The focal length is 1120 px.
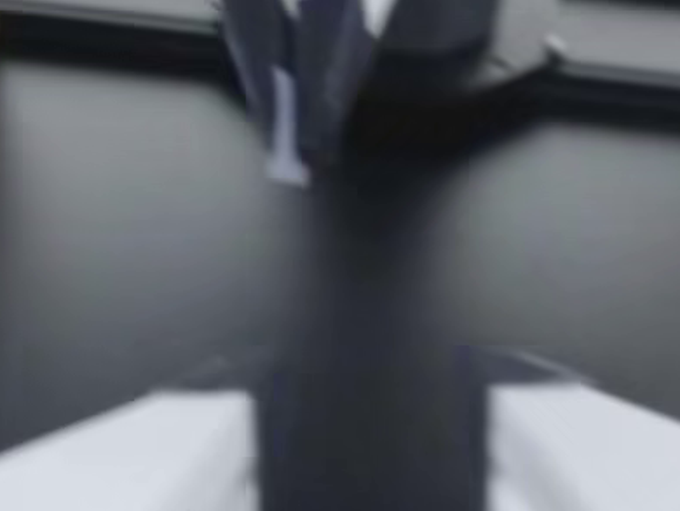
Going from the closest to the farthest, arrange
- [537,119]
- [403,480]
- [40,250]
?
[403,480] → [40,250] → [537,119]

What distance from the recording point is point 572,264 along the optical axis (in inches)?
20.49

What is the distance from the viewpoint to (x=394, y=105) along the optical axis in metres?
0.607

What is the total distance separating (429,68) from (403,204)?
99 mm

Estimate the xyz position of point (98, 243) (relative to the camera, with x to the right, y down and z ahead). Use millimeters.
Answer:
(-109, -5, 511)

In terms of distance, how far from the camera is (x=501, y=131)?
0.603m

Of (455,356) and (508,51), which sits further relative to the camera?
(508,51)

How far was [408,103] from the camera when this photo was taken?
1.966ft

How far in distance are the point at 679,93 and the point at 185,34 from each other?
27.8 cm

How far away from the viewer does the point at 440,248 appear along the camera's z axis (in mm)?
523

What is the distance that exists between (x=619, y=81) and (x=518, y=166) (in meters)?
0.095

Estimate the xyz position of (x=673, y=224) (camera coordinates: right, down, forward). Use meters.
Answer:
(0.166, -0.016, 0.549)

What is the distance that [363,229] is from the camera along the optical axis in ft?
1.738

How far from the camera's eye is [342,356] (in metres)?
0.464

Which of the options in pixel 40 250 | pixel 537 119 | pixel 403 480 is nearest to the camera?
pixel 403 480

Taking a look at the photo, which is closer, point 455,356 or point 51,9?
point 455,356

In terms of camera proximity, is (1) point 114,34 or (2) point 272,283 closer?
(2) point 272,283

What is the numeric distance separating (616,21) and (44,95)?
355 mm

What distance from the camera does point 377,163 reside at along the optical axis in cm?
57.3

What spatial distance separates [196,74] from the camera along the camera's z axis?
62.6cm

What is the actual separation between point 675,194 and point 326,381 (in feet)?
0.748

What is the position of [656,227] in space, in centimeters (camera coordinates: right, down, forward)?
(15.6, -1.4, 54.6)

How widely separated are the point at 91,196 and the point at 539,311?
8.56 inches
